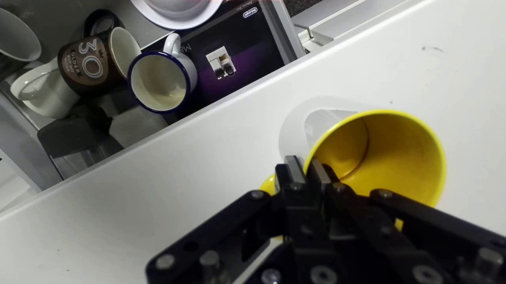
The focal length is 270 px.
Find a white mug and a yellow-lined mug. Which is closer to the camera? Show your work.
White mug: at (39, 88), depth: about 41.6 cm
Yellow-lined mug: at (380, 148), depth: about 20.9 cm
Comparison: 20.9 < 41.6
Closer: yellow-lined mug
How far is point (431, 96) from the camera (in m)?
0.272
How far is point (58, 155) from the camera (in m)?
0.455
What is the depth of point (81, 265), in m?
0.400
